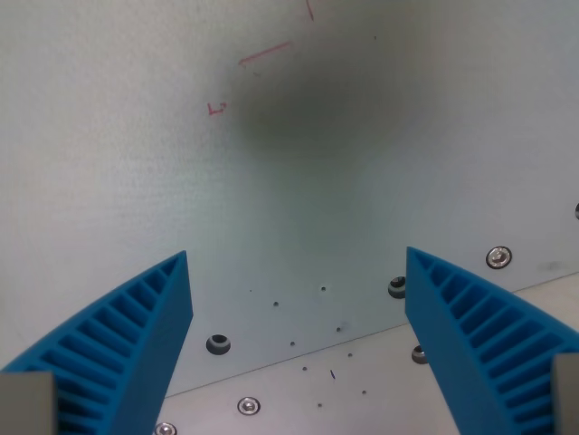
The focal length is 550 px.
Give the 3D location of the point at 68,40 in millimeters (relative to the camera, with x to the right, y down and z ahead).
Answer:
(-128, -109, 320)

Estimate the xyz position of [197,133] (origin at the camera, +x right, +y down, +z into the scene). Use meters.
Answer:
(-0.058, -0.060, 0.345)

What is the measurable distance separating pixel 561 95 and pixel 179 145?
23.9 cm

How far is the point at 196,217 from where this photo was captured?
1.211 feet

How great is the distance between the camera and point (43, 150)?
34.7cm

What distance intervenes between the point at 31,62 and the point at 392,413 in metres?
0.356

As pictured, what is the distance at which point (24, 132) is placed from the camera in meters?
0.342

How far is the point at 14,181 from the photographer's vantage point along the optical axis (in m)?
0.355

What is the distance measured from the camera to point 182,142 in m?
0.347

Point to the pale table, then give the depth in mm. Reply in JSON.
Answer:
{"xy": [109, 164], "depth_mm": 352}

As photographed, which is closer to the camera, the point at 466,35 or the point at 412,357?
the point at 466,35

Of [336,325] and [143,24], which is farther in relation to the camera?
[336,325]

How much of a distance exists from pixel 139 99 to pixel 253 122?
7.0 cm

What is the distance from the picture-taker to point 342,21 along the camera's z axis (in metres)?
0.319

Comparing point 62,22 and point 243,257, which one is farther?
point 243,257

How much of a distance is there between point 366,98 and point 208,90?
0.097 m

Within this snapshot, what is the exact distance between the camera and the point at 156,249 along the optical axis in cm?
37.8

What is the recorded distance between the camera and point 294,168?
35.6cm
